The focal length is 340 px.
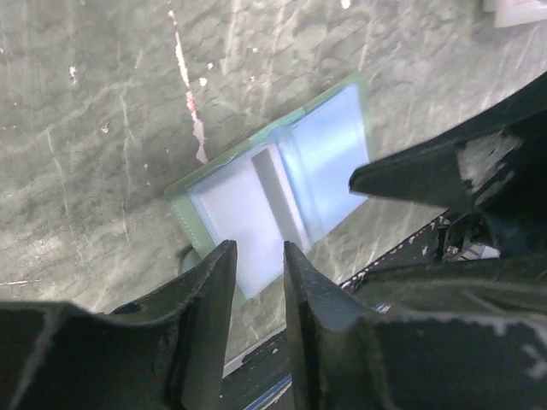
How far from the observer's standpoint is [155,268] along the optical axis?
19.0cm

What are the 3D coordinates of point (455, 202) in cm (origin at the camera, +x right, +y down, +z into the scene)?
(9.4, -0.3, 17.1)

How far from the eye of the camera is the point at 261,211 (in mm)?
212

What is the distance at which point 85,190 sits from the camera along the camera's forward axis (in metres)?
0.155

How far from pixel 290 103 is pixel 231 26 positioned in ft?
0.189

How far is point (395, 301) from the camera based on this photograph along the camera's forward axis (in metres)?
0.125

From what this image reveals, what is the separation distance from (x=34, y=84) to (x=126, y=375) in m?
0.133

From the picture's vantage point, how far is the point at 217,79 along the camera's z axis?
17.6 centimetres

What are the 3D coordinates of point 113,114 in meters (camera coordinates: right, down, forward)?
(-0.073, -0.042, 0.152)

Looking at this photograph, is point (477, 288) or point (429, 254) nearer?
point (477, 288)

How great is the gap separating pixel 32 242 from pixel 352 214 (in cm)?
22.3

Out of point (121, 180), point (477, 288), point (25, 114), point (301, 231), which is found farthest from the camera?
point (301, 231)

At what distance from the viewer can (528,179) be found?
155mm

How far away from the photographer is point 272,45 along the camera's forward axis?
0.189 meters

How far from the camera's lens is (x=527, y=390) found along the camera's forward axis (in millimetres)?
29

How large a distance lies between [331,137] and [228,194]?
8.3 centimetres

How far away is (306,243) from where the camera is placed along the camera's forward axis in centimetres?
24.6

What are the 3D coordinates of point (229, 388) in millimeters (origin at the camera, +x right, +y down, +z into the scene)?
(-34, 141, 259)

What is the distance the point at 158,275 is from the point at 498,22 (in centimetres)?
33.5

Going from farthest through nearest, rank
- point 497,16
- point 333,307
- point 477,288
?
point 497,16 → point 477,288 → point 333,307

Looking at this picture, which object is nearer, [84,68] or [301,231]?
[84,68]

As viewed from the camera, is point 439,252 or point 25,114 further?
point 439,252

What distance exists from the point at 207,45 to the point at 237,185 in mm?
75
